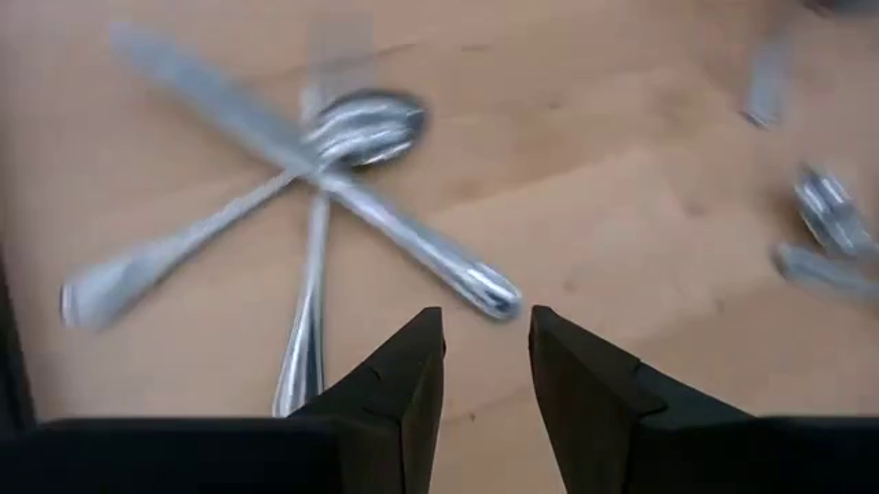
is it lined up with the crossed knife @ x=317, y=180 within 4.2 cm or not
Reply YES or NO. NO
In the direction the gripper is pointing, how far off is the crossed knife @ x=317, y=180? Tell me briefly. 10.8 cm or so.
